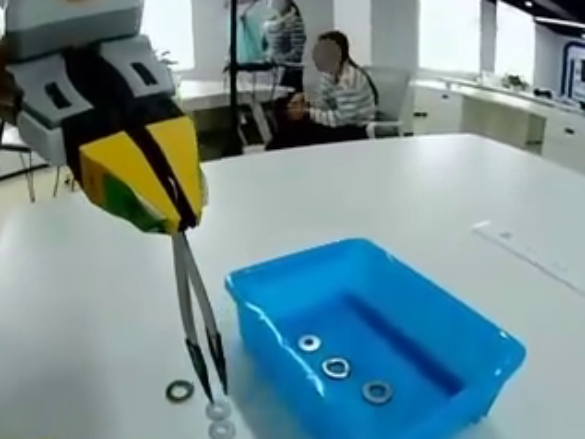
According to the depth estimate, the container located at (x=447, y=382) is 23 cm from the camera.
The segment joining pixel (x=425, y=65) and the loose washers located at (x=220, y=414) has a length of 526 cm.
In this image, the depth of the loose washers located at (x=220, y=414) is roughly 21 cm.
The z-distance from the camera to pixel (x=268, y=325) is 22 cm.
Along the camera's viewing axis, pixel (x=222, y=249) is 41 cm out.
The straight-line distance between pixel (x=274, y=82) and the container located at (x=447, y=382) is 226 cm.
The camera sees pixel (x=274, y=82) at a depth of 227 cm.
